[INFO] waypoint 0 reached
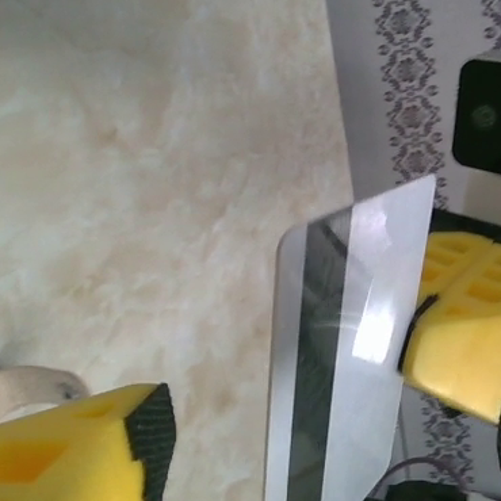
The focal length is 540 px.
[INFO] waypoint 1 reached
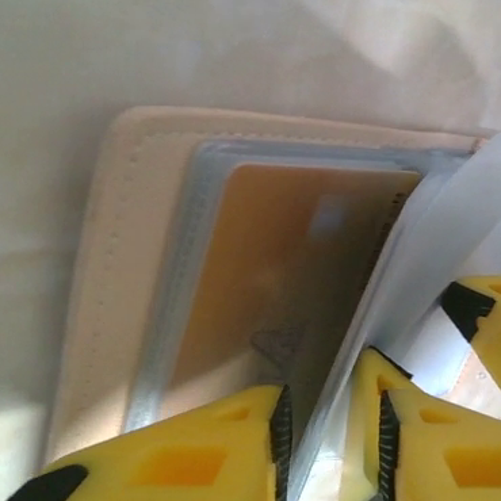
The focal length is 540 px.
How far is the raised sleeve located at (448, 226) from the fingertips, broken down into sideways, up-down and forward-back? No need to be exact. Move the gripper 0.03 m to the right, 0.01 m up and 0.06 m forward.
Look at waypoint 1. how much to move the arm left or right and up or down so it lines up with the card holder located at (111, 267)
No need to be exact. 0.04 m to the left and 0.03 m up to line up with the card holder located at (111, 267).
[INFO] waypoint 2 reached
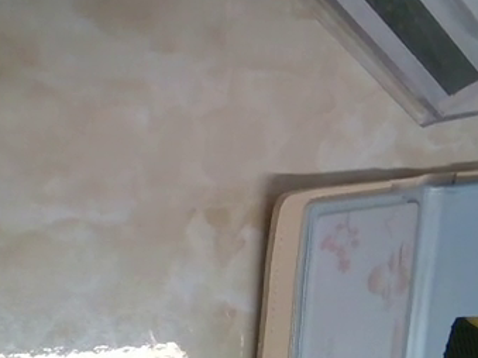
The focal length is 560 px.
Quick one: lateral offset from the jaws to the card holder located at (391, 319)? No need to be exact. From here, 0.09 m to the right.
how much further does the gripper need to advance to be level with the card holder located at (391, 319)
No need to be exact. I'd say 0.10 m.
